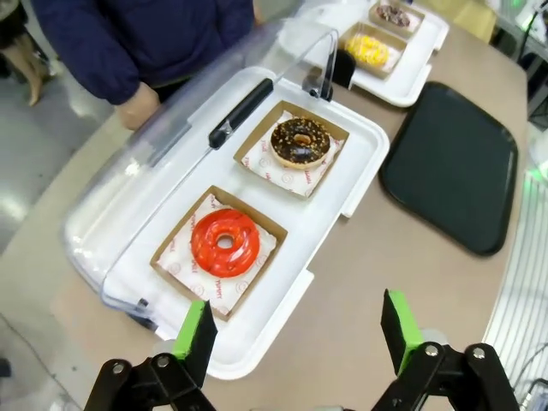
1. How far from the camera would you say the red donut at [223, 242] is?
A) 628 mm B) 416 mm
B)
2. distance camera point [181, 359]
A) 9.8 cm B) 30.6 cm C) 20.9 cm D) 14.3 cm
A)
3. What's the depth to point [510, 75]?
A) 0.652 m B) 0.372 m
A)
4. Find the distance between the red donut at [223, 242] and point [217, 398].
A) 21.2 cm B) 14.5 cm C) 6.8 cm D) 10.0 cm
A)
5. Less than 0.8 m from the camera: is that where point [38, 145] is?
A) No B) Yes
A)
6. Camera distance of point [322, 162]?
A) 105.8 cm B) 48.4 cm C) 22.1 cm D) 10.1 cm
B)
